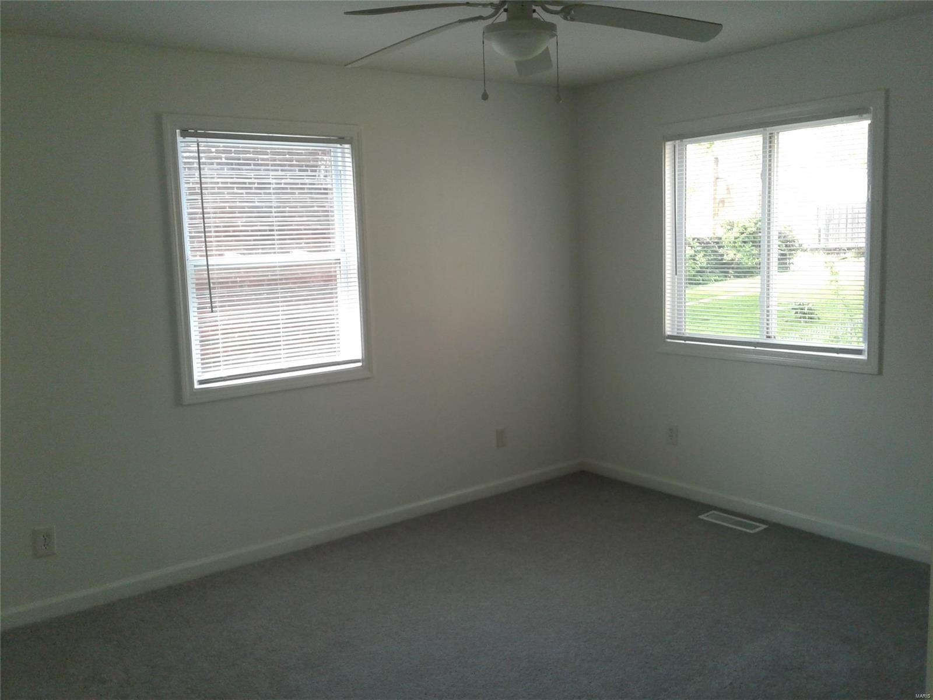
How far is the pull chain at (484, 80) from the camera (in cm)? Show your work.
Edges: (483, 34), (482, 101)
Physical size: about 21.0 cm
Size in pixels = sqrt((483 - 482)^2 + (101 - 34)^2) = 67 px
Focal length: about 860 px
Depth = focal length * physical size / size in pixels = 860 * 21.0 / 67 = 269.6 cm
